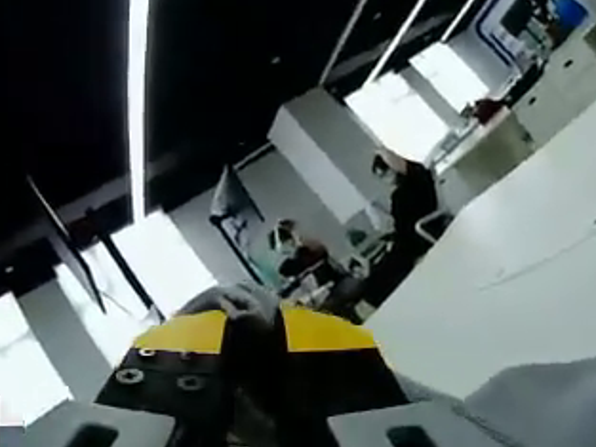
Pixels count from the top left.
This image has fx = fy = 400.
camera-to-point at (151, 113) minus camera-to-point at (387, 305)? I need it in m. Round it. Use a full sentence.

Taking the point at (387, 305) as the reference, the point at (151, 113) is farther away by 2.3 m.

Determine whether the point at (516, 174) is positioned at a distance of less than 2.5 m from the camera.

Yes.

How much distance separates the camera from the point at (522, 78)? I need it in m. Round it. Use a full sentence.

The depth of the point at (522, 78) is 2.5 m.

How much distance lies between the point at (223, 328) and the point at (516, 174), point to point? I need it in m. Round it. Use a full sentence.

As the crow flies, the point at (223, 328) to the point at (516, 174) is 1.2 m.

Give the depth of the point at (358, 151) relative to the camera. I need it in m. Round it. Use a full sentence.

The point at (358, 151) is at a depth of 4.8 m.

What's the straight distance from the point at (358, 151) over to the point at (522, 78)? I need it in m. Round it. Use a full sentence.

The distance from the point at (358, 151) to the point at (522, 78) is 2.5 m.

The point at (391, 116) and the point at (223, 328): which of them is farther from the lens? Use a full sentence.

Between the point at (391, 116) and the point at (223, 328), the object deeper in the scene is the point at (391, 116).

